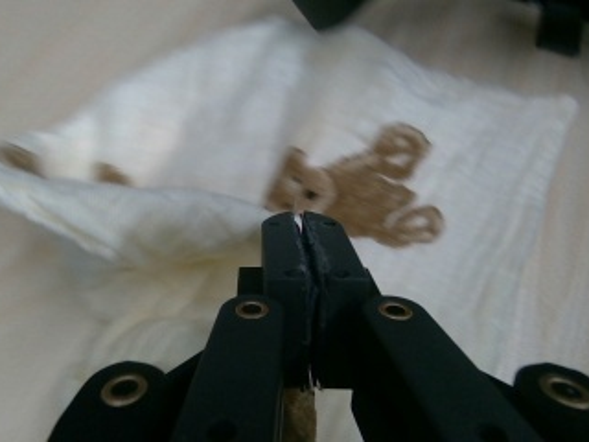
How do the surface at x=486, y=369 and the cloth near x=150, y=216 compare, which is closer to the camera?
cloth near x=150, y=216
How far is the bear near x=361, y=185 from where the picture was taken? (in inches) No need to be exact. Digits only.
7
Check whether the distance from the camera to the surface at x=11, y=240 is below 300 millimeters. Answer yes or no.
Yes.
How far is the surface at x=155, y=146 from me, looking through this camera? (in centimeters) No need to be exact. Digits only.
17
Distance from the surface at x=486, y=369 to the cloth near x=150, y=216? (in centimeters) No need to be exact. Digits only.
13
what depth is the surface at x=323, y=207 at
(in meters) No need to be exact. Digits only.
0.17
